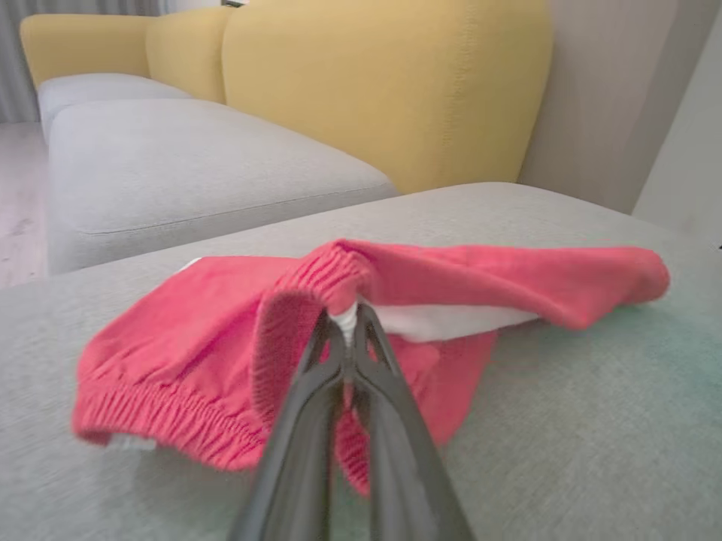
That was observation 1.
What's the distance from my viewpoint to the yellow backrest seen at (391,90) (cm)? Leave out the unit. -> 75.1
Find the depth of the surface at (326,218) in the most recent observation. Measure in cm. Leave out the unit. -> 40.9
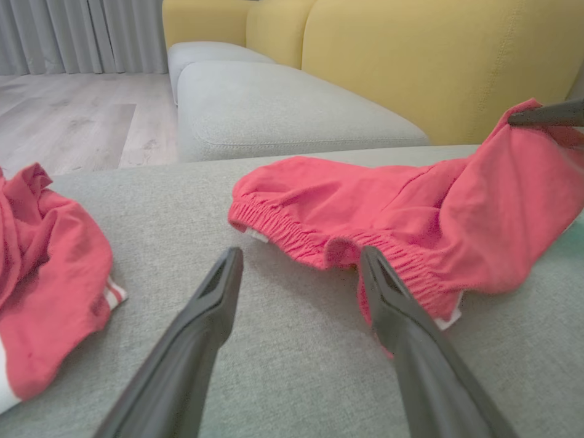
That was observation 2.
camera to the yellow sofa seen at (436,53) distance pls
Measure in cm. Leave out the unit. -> 75.2
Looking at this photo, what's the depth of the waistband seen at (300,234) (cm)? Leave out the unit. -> 18.8
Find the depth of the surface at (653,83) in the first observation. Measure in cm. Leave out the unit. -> 68.2
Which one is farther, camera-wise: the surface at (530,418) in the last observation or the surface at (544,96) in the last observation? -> surface at (544,96) in the last observation
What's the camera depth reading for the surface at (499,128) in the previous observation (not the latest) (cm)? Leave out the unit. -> 74.9
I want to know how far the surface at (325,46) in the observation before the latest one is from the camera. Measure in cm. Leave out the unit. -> 88.2
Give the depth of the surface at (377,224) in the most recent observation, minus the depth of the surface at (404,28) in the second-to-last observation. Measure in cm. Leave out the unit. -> -50.6
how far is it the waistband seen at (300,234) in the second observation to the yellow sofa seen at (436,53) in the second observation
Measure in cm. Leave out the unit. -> 79.2
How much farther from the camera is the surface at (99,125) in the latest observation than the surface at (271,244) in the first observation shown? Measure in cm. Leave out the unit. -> 128.3
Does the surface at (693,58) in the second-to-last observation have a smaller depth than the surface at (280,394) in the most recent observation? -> no
